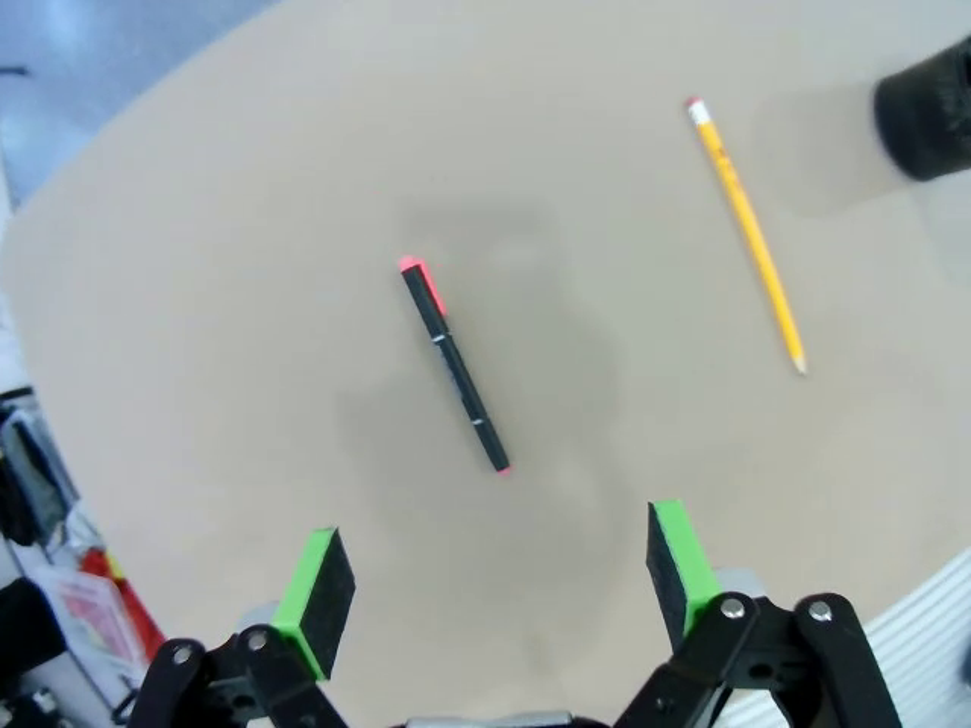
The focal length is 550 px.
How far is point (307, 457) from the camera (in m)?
0.333
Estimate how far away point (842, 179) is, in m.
0.296
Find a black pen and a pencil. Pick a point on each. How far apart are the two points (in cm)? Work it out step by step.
Black pen: at (416, 276), depth: about 30.5 cm
Pencil: at (700, 114), depth: about 29.2 cm
Gap in the image plane: about 19.8 cm
Depth gap = 30.5 - 29.2 = 1.3 cm
Total distance = sqrt(gap in the image plane^2 + depth gap^2) = sqrt(19.8^2 + 1.3^2) = 19.8 cm
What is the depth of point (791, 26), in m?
0.281
